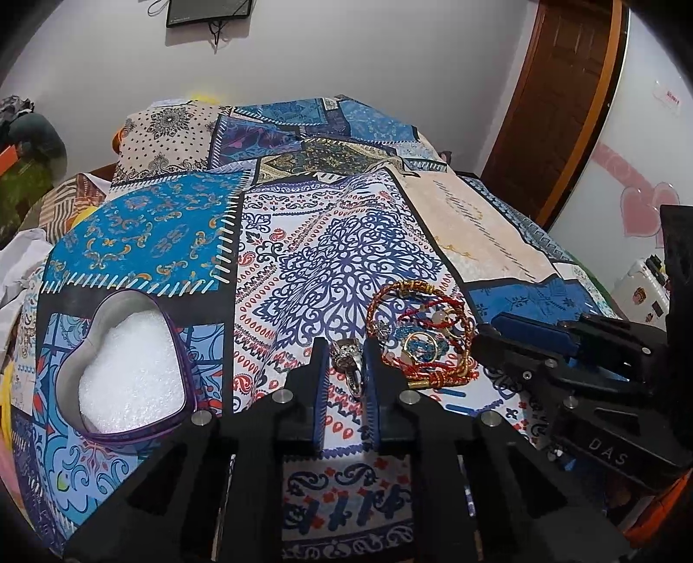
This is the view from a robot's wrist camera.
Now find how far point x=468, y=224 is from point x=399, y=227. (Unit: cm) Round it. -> 12
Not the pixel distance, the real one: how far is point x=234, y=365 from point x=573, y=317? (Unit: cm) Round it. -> 25
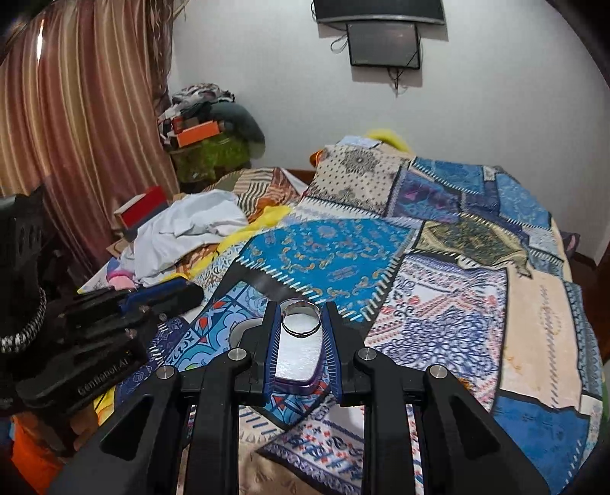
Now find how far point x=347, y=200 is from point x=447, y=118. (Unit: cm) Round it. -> 105
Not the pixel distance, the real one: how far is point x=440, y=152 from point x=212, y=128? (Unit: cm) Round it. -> 141
